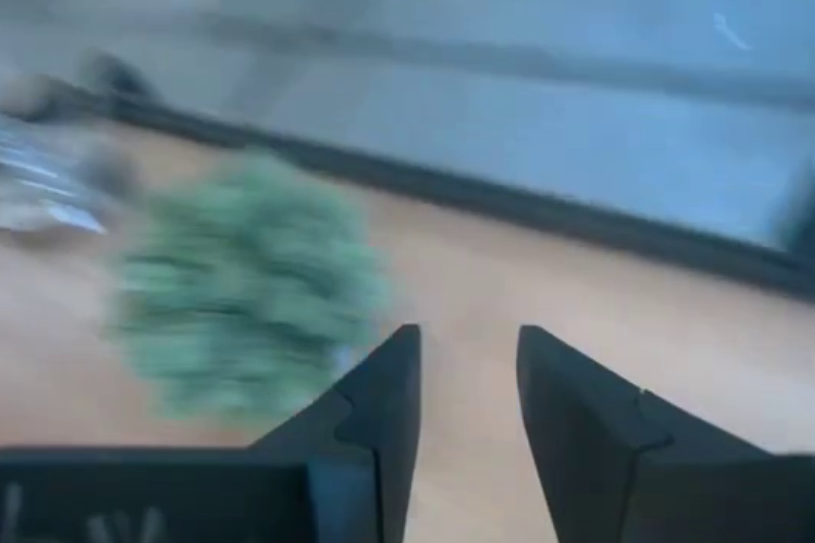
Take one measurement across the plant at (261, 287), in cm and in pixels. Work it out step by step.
Real span ≈ 12.6 cm
Edges: (123, 346), (366, 243)
Span in pixels = √((366 − 123)² + (346 − 243)²) = 264 px
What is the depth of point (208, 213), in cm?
22.5
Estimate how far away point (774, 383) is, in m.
0.273
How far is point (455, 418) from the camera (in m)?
0.297
